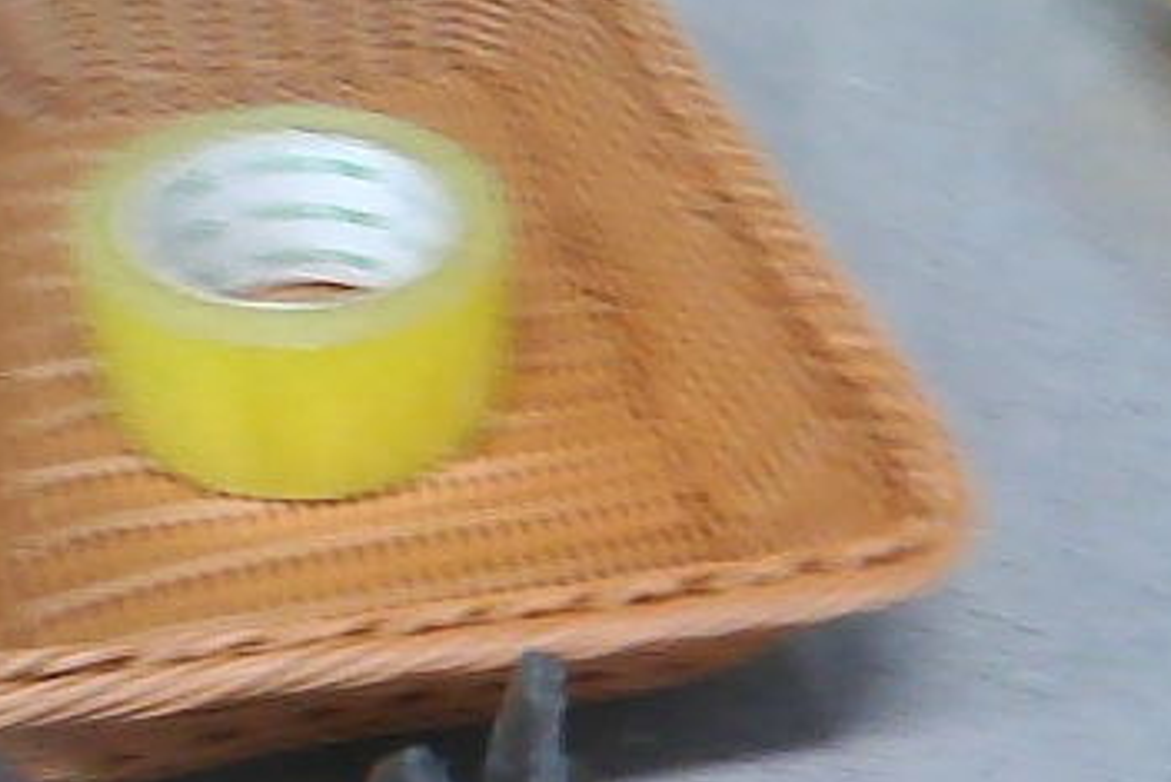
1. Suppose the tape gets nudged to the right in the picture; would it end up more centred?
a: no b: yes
b
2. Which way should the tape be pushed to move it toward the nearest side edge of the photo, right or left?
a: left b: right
a
